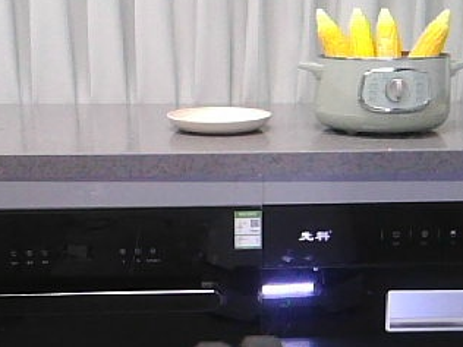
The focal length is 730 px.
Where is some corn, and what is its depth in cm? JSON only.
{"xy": [431, 43], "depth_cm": 129.9}
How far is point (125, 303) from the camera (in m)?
1.181
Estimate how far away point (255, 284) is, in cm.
119.8
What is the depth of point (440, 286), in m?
1.213
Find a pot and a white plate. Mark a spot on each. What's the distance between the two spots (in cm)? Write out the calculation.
Pot: at (399, 94), depth ≈ 119.7 cm
White plate: at (189, 123), depth ≈ 127.0 cm
Gap in the image plane ≈ 35.1 cm
Depth gap = 127.0 − 119.7 = 7.3 cm
Straight-line distance = √(gap in the image plane² + depth gap²) = √(35.1² + 7.3²) = 35.9 cm
